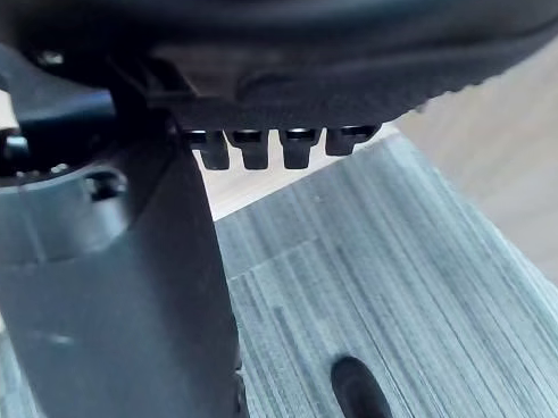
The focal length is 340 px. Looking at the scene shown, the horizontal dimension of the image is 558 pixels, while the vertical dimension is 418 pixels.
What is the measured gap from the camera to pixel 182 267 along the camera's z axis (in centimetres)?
6.1

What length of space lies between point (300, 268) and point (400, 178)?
0.785ft

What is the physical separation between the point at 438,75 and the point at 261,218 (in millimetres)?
589

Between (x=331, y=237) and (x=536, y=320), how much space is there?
32.9 cm

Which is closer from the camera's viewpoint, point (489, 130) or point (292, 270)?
point (489, 130)

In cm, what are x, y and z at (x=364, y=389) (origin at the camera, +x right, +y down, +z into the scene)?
(13.1, 27.9, 54.0)

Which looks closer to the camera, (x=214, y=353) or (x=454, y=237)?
(x=214, y=353)

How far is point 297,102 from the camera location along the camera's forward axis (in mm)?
69

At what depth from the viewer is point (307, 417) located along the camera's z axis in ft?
1.847

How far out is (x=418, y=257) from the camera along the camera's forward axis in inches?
23.08

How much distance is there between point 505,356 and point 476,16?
625 millimetres

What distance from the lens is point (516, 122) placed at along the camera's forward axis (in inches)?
13.76

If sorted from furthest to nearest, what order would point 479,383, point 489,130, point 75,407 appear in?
point 479,383, point 489,130, point 75,407

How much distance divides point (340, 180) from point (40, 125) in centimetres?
60.9

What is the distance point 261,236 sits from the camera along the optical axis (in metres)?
0.641

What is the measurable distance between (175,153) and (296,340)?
1.905ft

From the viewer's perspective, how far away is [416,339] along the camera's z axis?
55.9 cm

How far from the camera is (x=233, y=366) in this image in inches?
3.02

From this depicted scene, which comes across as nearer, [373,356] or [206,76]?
[206,76]

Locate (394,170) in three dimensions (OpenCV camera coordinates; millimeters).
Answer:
(207, -68, 626)

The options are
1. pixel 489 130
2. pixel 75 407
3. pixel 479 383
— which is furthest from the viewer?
pixel 479 383

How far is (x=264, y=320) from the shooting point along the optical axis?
607 mm

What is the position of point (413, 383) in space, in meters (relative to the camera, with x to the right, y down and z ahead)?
(0.208, 0.272, 0.547)
